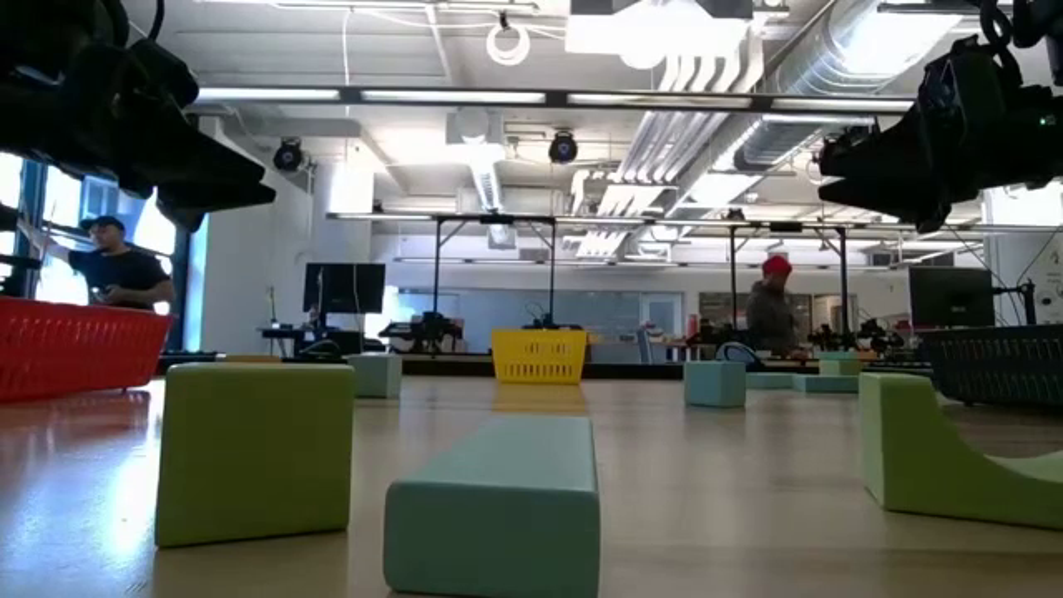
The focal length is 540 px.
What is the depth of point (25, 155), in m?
0.39
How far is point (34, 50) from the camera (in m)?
0.38
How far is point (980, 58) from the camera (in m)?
0.34
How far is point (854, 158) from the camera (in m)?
0.42
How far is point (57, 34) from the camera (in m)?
0.39
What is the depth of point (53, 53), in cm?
39.4
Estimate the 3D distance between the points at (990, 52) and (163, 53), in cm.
60.6
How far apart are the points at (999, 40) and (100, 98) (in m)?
0.60
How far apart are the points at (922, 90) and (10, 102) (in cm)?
69.2
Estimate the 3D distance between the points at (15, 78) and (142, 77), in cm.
10.9
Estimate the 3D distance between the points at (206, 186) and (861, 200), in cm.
54.5
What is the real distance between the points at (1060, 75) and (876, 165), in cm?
14.2
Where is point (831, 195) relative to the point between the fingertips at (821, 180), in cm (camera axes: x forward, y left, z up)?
1.3, -1.5, -1.0
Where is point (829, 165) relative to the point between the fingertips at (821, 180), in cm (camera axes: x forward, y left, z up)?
-2.4, 0.6, 0.7
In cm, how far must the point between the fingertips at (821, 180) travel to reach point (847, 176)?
3.1
